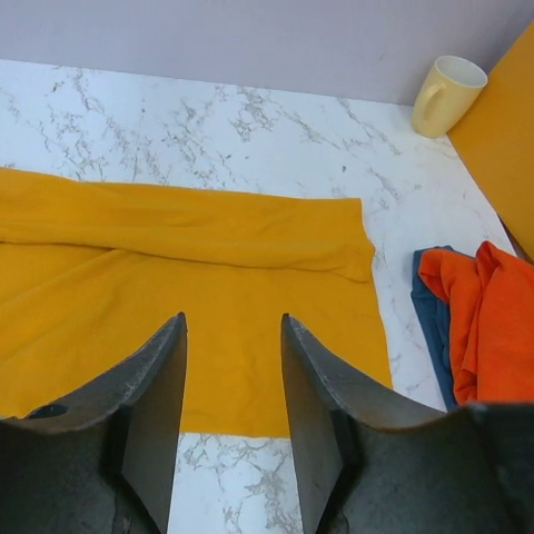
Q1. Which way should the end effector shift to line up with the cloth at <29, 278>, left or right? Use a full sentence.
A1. Aligning the TCP with the cloth at <29, 278> requires a shift to the left.

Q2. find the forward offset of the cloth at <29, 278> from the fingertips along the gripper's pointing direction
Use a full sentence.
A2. Projected onto the approach axis, the distance from the fingertips to the cloth at <29, 278> comes to 8.0in.

